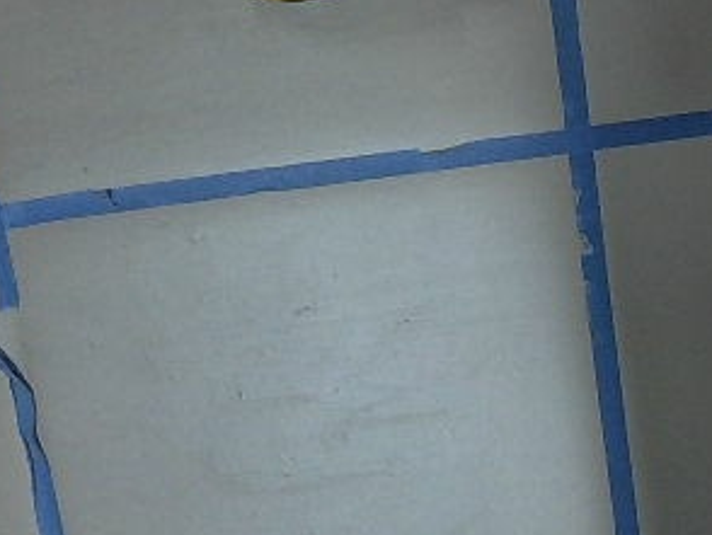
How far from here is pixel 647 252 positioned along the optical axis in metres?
0.443

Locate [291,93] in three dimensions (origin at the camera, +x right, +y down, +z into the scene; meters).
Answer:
(-0.025, -0.070, 0.453)

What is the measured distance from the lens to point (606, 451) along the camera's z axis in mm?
464

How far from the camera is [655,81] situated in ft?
1.404

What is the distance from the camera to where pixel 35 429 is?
503 millimetres

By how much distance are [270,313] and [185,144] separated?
7.7 cm

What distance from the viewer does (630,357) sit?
45.4cm

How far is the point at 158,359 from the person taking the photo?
19.18 inches

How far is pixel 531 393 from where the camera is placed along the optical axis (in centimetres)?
46.4

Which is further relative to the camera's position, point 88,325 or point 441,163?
point 88,325

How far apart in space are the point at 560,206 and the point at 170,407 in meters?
0.184

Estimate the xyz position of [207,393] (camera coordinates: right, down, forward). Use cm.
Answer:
(-6.1, 5.2, 48.7)

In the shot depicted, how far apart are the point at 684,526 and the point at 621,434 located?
0.159ft

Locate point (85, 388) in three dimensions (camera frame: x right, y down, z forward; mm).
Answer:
(-111, 50, 495)

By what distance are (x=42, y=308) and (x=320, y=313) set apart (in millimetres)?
116

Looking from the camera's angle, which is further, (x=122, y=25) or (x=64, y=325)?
(x=64, y=325)

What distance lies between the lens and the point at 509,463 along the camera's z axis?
0.473 m

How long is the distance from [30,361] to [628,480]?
25.5cm

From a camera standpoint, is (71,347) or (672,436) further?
(71,347)

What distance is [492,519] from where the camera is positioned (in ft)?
1.573

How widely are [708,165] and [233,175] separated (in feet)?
0.628
